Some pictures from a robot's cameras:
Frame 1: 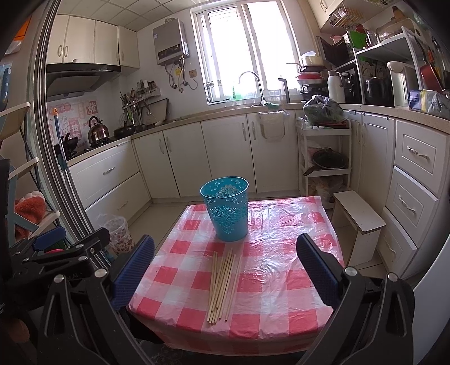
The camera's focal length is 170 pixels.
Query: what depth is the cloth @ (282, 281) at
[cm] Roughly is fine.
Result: ~33 cm
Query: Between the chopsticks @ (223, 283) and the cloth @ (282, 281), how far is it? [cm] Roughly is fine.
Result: ~13 cm
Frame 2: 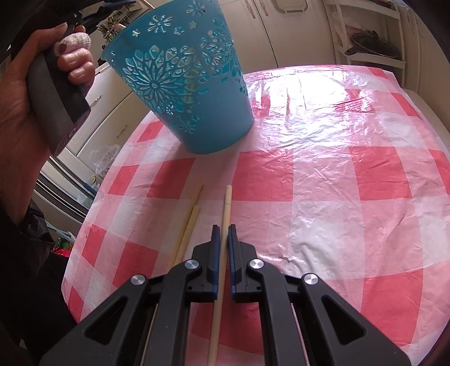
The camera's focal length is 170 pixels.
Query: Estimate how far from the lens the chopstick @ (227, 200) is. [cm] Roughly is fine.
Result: ~15 cm
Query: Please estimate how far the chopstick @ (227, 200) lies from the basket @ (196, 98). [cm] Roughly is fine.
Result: ~9 cm
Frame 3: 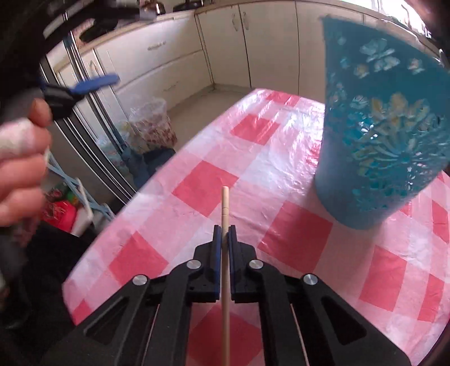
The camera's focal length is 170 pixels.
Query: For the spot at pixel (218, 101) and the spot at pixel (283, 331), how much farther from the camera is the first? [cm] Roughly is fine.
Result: ~115 cm
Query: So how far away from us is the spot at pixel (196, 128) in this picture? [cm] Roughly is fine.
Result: ~103 cm
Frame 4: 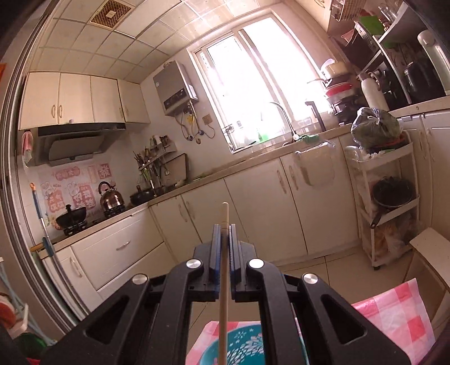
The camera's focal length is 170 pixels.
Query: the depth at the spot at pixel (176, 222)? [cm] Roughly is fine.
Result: ~131 cm
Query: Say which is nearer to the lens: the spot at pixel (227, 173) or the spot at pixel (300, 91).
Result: the spot at pixel (227, 173)
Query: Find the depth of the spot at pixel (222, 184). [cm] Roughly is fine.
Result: ~110 cm
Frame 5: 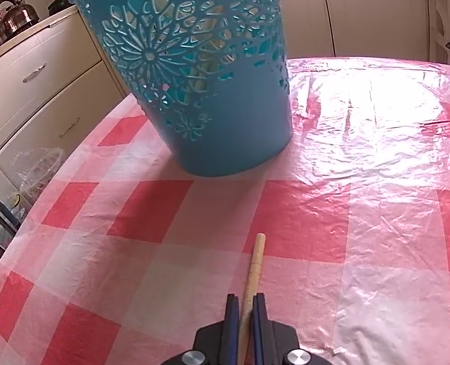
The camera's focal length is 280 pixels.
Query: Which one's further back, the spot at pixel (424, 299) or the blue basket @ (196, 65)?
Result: the blue basket @ (196, 65)
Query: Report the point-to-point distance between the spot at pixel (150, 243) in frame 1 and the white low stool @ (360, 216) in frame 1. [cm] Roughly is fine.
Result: ~91 cm
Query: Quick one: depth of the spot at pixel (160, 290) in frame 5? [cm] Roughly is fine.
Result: ~14 cm
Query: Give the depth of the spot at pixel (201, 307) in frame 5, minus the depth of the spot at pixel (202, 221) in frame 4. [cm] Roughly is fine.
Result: -109 cm
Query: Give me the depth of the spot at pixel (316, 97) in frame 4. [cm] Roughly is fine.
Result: ~123 cm
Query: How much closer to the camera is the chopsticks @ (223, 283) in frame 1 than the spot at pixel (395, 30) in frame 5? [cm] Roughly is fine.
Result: 41 cm
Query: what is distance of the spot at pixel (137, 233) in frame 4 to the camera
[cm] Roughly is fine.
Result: ~120 cm
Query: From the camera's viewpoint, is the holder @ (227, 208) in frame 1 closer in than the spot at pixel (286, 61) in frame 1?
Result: yes
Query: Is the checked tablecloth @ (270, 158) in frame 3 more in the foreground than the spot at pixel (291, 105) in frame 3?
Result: yes
